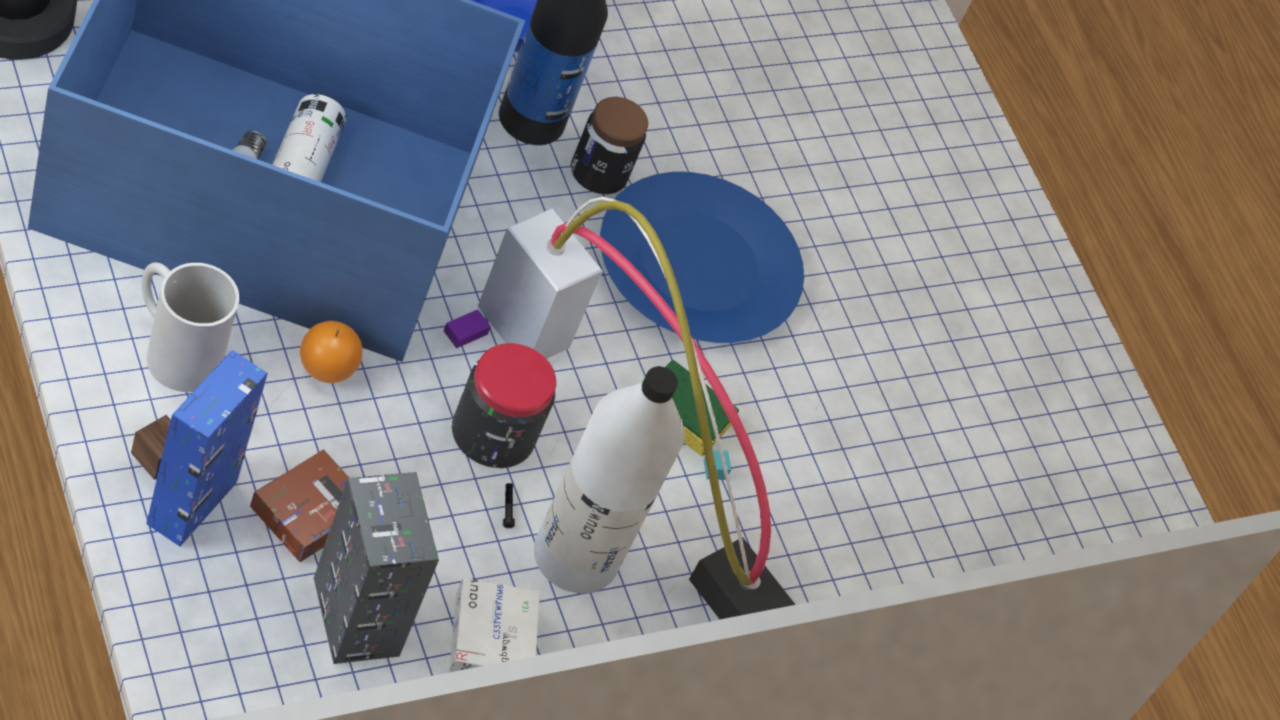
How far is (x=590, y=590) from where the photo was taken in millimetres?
2652

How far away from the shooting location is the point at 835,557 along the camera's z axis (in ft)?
9.05

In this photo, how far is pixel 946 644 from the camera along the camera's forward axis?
107.83 inches

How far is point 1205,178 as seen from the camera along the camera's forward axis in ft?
14.69

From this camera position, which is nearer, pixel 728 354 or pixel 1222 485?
pixel 728 354

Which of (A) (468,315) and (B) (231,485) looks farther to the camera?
(A) (468,315)

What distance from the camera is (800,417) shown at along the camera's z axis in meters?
2.85

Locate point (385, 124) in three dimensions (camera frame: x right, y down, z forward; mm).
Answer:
(-276, -255, 2924)

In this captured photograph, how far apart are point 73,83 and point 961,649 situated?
1058 millimetres

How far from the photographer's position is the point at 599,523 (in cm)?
255.0

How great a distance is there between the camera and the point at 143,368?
2665mm

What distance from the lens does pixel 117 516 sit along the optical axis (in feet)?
8.41

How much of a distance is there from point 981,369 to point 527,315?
21.07 inches

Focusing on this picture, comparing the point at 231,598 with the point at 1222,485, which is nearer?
the point at 231,598

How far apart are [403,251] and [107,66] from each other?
439 millimetres

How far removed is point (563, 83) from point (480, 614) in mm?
627

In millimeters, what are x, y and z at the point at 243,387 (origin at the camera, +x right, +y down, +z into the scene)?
(-360, 25, 2453)
